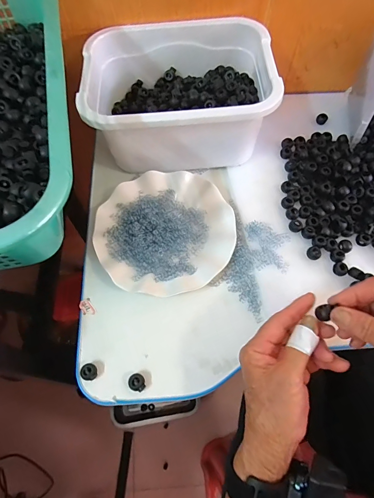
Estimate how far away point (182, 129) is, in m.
0.394
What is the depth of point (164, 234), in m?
0.413
